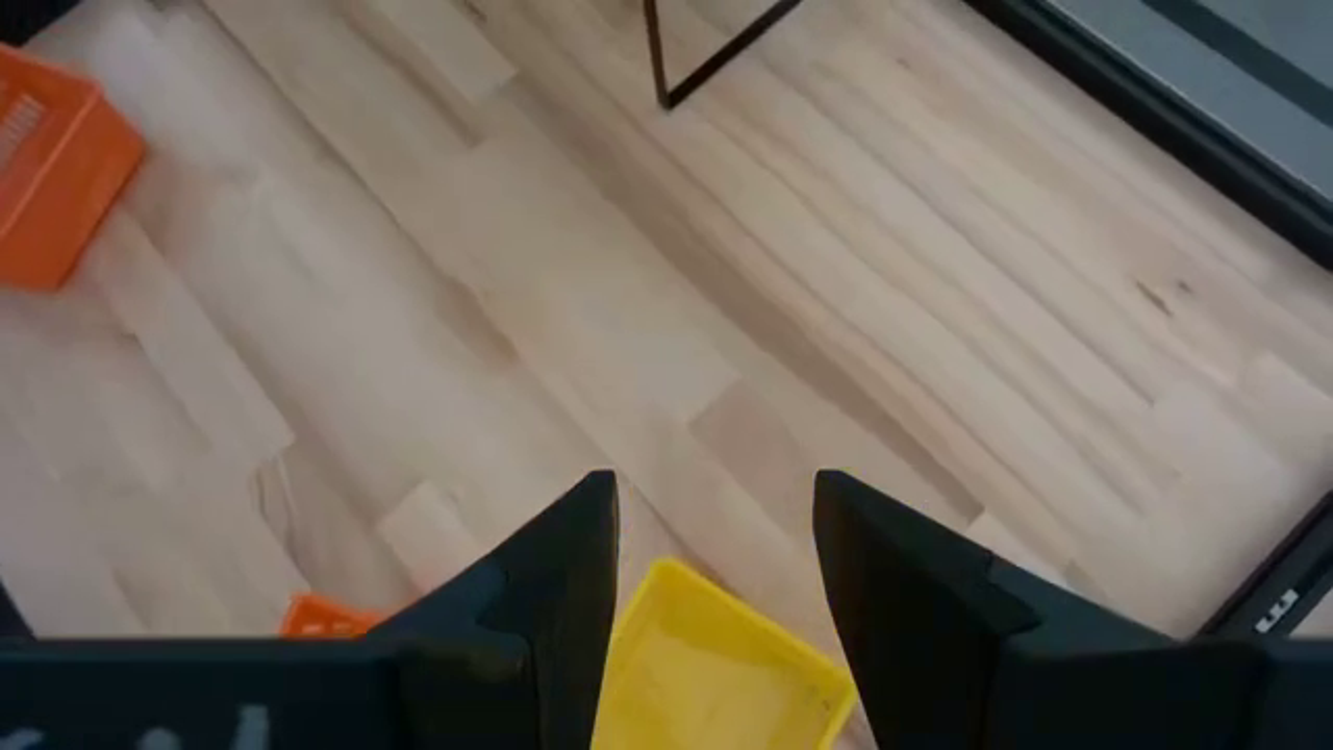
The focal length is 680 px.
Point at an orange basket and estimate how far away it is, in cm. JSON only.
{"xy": [71, 146], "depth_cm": 43.8}
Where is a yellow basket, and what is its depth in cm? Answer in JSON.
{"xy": [715, 684], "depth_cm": 37.0}
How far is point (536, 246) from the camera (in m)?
0.45
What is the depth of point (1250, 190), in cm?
40.3
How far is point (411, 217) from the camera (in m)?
0.46
